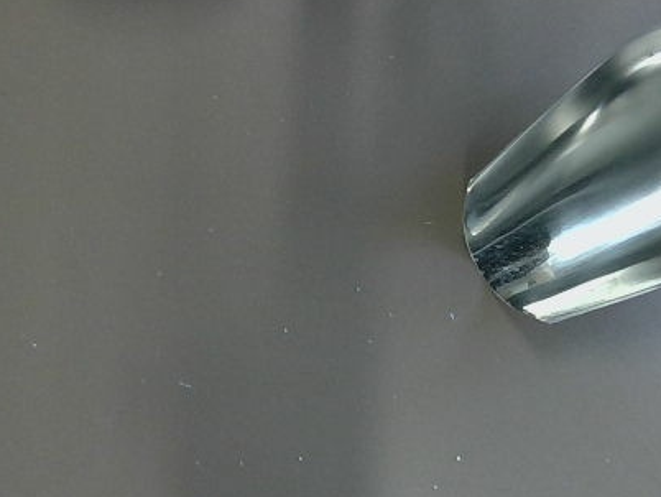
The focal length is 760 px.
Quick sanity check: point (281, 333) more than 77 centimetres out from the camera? no
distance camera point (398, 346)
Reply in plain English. I'd estimate 34 centimetres.
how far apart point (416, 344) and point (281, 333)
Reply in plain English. 6 centimetres or so.
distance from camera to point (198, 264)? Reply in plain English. Estimated at 35 centimetres.
